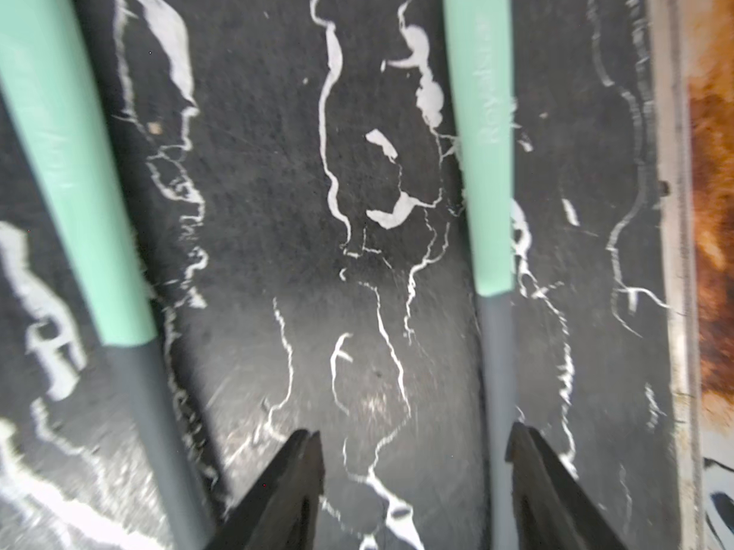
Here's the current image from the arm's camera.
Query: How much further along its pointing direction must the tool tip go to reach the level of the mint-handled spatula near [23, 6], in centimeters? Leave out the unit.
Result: 4.2
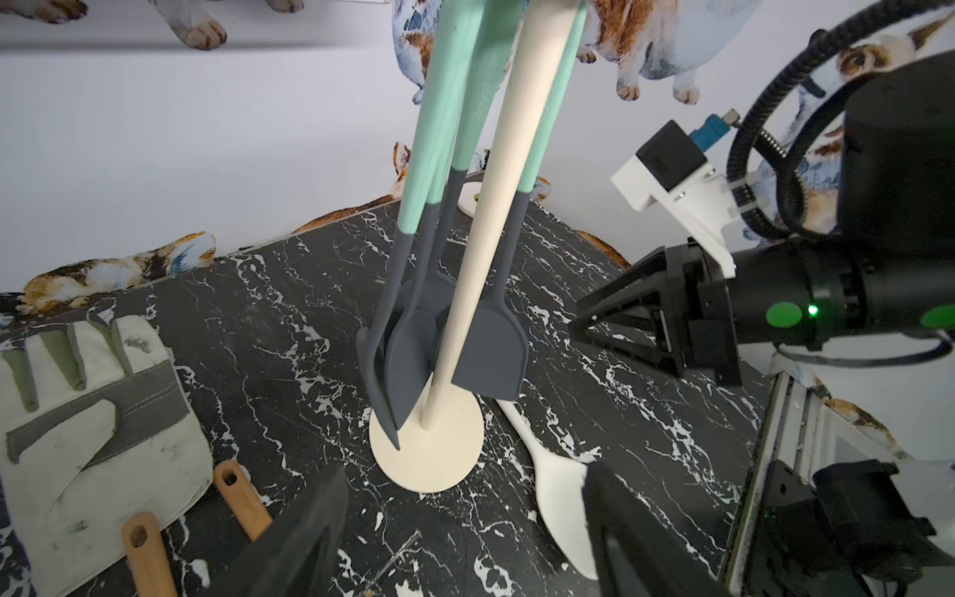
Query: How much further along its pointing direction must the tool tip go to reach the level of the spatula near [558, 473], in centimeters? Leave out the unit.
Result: 19.9
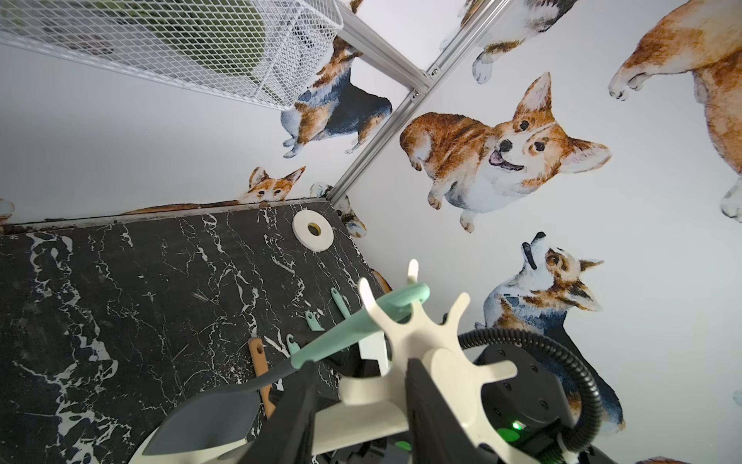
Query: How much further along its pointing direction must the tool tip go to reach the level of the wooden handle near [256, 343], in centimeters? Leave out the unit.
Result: 24.9
